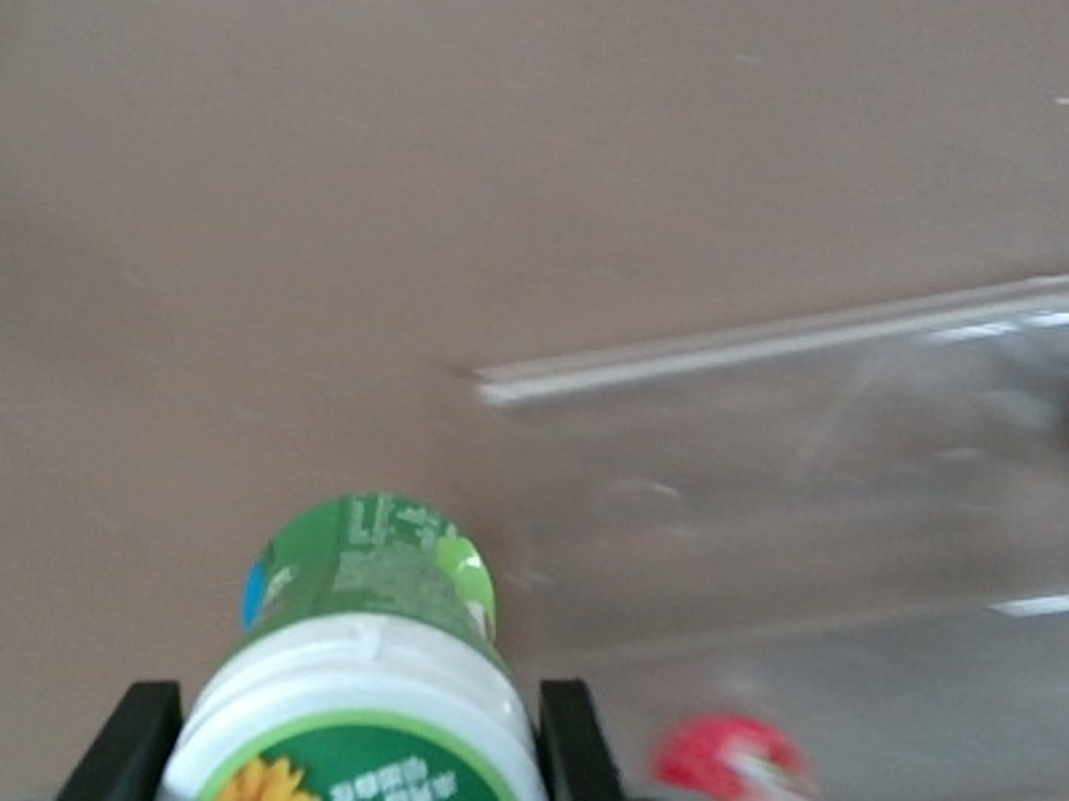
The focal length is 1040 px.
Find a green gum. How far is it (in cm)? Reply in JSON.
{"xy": [354, 786], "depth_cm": 13.0}
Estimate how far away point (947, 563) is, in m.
0.424
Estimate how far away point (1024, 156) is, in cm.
38.7
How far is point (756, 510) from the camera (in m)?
0.422
